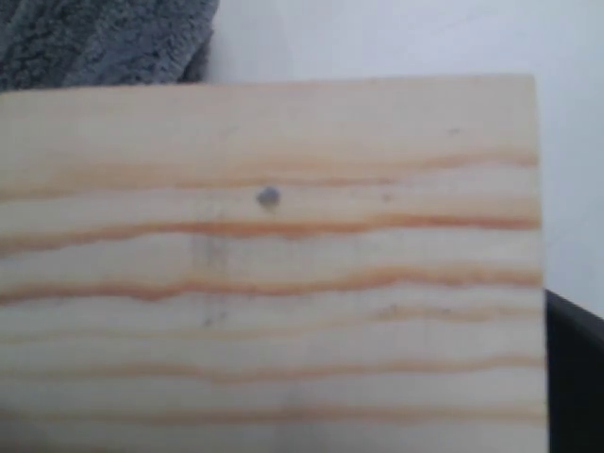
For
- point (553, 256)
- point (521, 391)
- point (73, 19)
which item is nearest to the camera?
point (521, 391)

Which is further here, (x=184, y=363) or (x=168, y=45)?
(x=168, y=45)

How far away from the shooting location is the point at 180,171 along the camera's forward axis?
0.07m

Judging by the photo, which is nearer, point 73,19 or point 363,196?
point 363,196

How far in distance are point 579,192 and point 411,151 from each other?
3.89 inches

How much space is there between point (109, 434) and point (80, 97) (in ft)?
0.16

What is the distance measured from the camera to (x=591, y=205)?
0.14 m

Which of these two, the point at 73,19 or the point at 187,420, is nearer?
the point at 187,420

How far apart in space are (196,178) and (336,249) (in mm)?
22

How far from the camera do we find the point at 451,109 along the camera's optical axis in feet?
0.21

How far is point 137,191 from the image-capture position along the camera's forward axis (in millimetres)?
68

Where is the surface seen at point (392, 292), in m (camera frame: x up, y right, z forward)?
(-0.012, 0.012, 0.062)

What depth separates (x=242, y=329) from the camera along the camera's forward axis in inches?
2.52

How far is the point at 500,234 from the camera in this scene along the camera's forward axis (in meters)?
0.06

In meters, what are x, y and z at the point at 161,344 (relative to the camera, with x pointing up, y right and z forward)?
(-0.020, -0.019, 0.065)

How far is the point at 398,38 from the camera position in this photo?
0.15m

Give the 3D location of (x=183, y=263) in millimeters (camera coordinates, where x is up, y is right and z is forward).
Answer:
(-8, -17, 66)

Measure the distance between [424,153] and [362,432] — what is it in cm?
3.8

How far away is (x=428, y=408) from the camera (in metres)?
0.06

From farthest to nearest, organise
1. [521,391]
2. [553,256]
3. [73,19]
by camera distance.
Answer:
[553,256]
[73,19]
[521,391]

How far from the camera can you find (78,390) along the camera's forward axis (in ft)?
0.22

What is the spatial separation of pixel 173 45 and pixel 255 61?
1.81 inches
